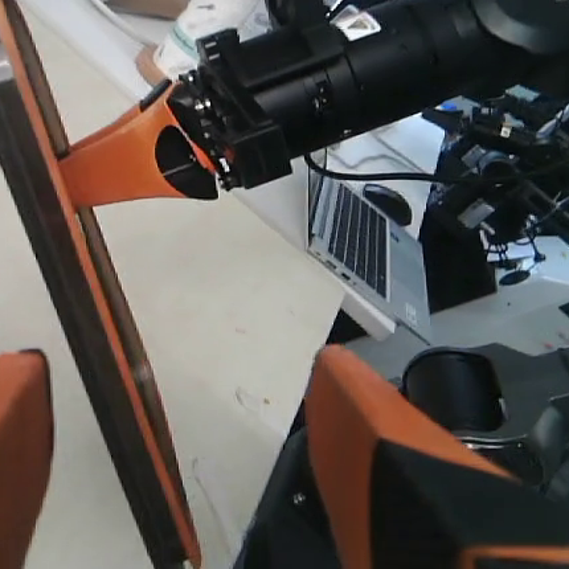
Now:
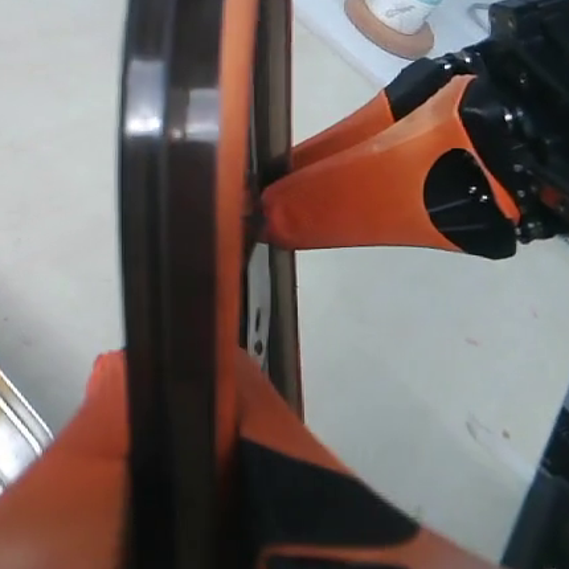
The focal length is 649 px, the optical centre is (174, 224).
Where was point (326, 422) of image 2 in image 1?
hidden
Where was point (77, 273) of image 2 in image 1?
out of view
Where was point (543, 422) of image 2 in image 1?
[296, 392]
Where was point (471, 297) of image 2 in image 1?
[240, 296]
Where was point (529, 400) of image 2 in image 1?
[285, 375]
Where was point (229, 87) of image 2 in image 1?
moved
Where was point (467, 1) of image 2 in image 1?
hidden
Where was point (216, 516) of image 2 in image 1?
moved
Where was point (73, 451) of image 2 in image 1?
on the gripper
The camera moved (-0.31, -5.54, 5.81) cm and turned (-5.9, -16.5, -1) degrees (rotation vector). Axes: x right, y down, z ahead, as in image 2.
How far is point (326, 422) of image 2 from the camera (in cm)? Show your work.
Same point in image 1: hidden, so can't triangulate
Estimated depth ≈ 43.9 cm
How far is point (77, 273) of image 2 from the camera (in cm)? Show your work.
Same point in image 1: out of view, so can't triangulate
Estimated depth ≈ 43.1 cm
